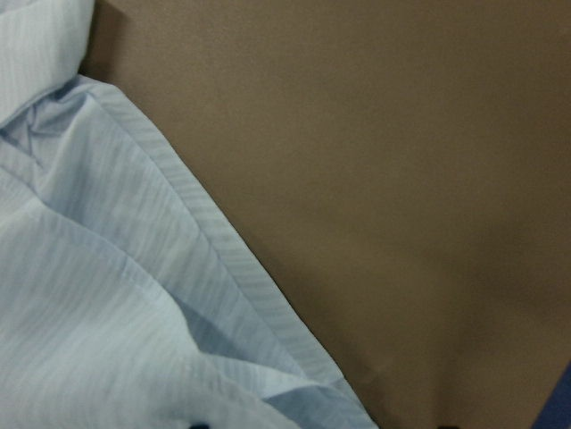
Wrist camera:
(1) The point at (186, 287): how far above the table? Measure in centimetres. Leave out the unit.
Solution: 0.0
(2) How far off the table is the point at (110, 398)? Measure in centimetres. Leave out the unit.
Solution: 1.5
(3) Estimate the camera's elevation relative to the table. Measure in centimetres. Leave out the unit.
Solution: 15.2
